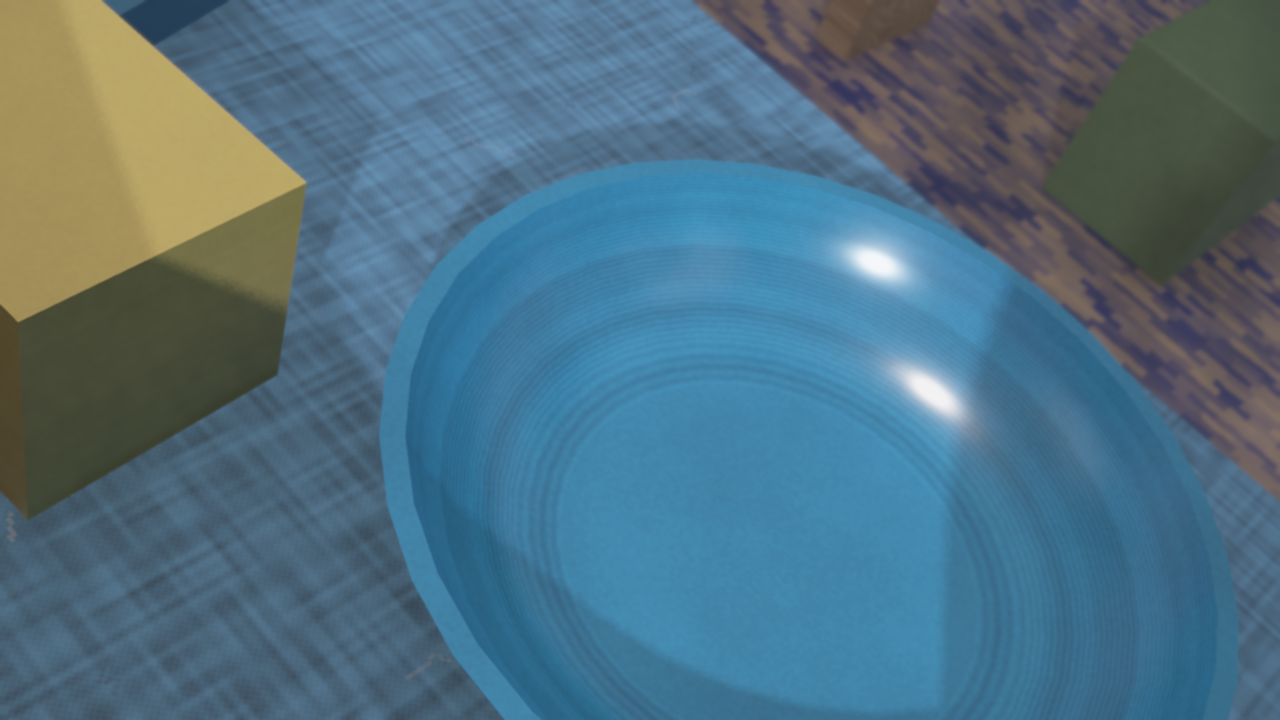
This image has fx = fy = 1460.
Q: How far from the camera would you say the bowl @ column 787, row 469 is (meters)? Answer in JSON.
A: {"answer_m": 0.210}
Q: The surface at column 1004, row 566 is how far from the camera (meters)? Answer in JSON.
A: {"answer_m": 0.207}
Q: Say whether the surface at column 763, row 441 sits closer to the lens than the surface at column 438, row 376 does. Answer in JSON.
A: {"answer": false}
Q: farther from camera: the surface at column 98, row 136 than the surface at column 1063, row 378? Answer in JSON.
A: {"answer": false}
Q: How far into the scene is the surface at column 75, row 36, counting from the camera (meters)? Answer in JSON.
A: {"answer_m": 0.179}
